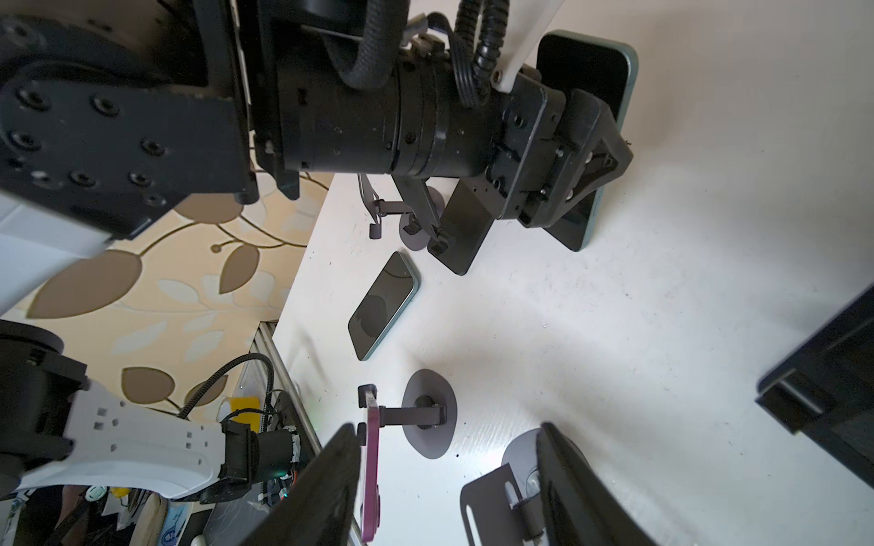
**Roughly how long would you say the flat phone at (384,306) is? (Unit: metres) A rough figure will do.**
0.15

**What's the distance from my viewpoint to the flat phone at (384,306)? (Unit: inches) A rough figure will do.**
17

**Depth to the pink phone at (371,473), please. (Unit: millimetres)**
187

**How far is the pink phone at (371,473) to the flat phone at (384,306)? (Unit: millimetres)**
246

